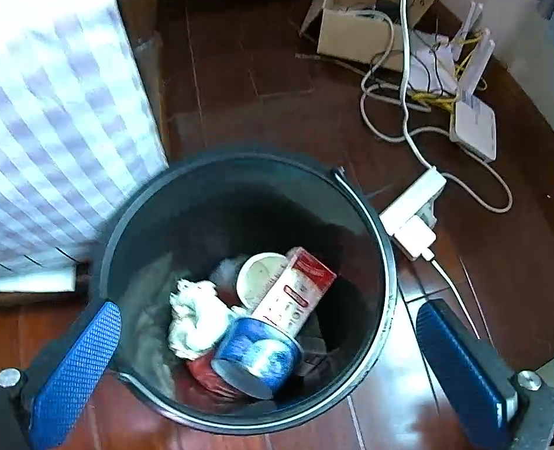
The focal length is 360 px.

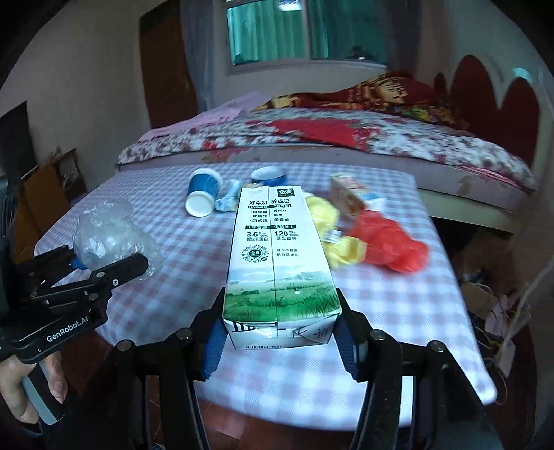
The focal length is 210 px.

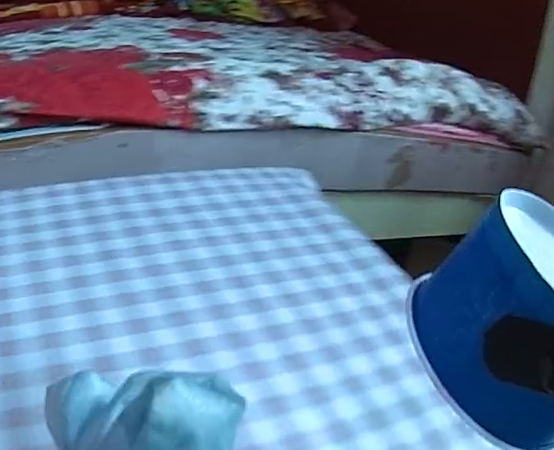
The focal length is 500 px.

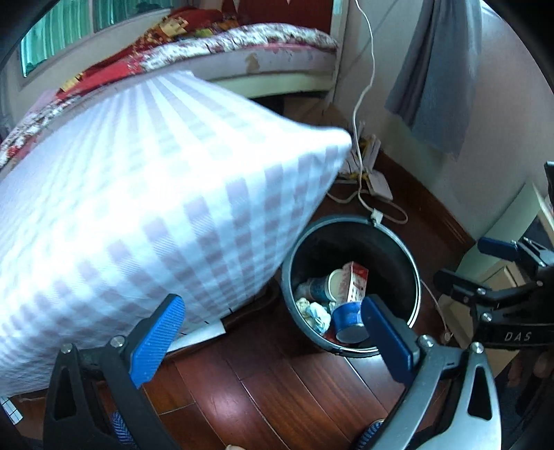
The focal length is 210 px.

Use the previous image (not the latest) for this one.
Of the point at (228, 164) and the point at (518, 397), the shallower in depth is the point at (518, 397).
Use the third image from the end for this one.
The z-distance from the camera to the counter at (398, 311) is 188mm.
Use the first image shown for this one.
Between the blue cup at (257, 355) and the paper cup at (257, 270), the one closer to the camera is the blue cup.
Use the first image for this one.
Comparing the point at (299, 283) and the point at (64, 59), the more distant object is the point at (299, 283).
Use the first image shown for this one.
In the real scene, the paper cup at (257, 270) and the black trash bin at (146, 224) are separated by 131mm, point to point.
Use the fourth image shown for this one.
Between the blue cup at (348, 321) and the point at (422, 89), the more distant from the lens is the point at (422, 89).
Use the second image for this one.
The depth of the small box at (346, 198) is 318mm.
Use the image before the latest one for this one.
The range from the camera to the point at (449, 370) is 144mm.
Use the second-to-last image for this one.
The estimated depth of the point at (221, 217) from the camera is 457mm.
